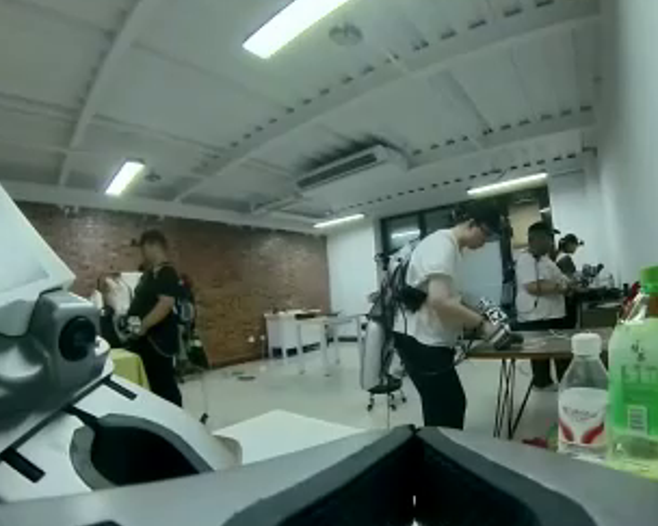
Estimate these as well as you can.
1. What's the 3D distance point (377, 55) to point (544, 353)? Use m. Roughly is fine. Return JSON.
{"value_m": 2.5}
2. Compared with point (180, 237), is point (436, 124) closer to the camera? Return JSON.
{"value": true}
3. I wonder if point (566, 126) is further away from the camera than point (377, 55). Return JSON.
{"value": true}
